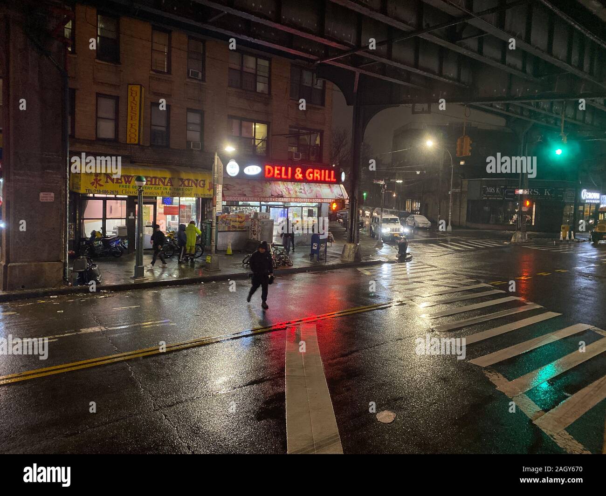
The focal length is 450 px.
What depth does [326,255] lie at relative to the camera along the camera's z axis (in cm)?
2191

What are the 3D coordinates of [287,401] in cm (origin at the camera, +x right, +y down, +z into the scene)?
(-21, 210, 620)

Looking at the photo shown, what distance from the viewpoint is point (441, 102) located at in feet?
61.5

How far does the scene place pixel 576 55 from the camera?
15.6 m

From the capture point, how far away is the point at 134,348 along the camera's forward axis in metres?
8.23

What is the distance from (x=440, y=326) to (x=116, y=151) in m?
16.2

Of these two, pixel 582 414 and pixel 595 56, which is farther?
pixel 595 56

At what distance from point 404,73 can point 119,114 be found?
12559 millimetres

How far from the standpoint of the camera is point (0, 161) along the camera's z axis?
17562 millimetres

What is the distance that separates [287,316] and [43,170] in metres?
8.66

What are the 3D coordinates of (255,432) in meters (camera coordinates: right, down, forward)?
(-0.56, 2.16, 5.31)

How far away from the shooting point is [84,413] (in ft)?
18.6

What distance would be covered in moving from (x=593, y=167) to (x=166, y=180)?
54.4 m

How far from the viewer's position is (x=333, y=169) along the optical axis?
28.4 metres

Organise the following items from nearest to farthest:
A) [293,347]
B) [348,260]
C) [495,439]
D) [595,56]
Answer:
[495,439] < [293,347] < [595,56] < [348,260]

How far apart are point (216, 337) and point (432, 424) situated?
4.82 meters

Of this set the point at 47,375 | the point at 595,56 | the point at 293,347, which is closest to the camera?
the point at 47,375

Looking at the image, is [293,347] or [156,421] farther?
[293,347]

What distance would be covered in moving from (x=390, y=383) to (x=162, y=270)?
12.1 m

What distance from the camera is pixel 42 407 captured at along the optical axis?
582 cm

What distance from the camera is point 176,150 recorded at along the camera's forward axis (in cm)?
2192

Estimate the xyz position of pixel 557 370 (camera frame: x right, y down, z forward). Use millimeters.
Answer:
(4316, 2077, 7688)

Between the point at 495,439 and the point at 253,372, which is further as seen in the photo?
the point at 253,372
